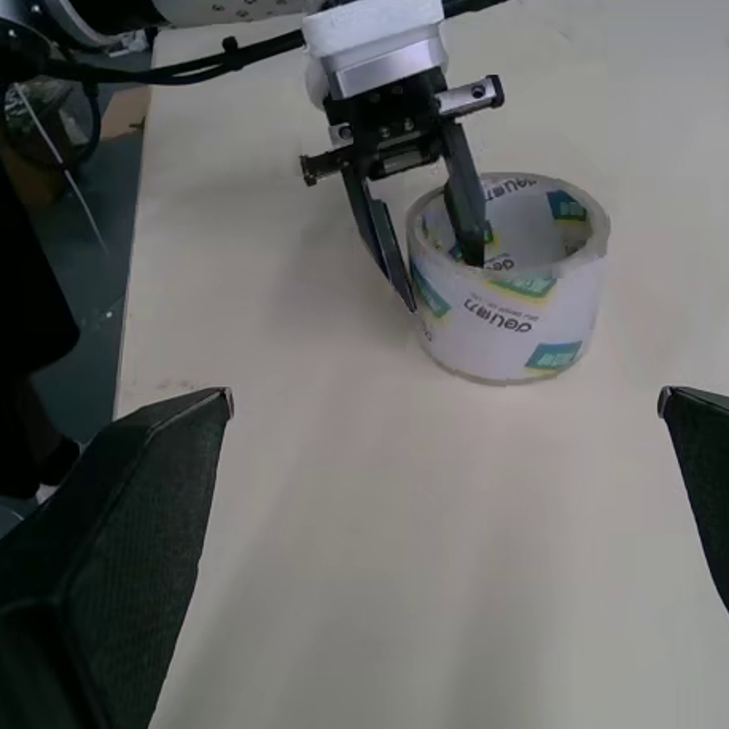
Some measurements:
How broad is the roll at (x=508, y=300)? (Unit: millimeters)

78 millimeters

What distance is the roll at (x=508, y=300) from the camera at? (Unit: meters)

0.246 meters

